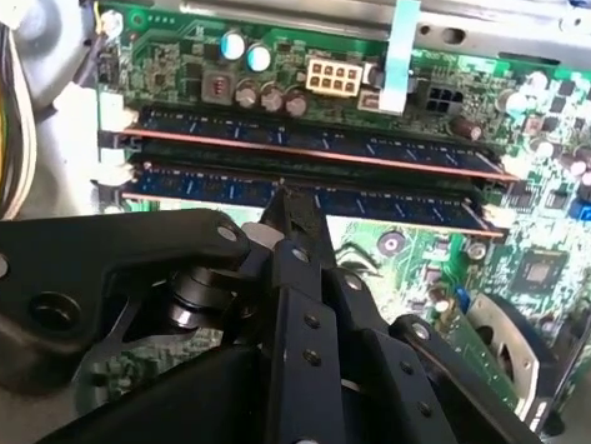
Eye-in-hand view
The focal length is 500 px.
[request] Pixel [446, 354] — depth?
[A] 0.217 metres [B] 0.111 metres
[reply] [B] 0.111 metres
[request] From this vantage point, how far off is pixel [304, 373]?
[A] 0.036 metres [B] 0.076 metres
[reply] [B] 0.076 metres
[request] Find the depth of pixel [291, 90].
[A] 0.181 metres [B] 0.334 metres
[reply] [A] 0.181 metres
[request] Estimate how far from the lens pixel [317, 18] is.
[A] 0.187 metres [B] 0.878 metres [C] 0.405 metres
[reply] [A] 0.187 metres
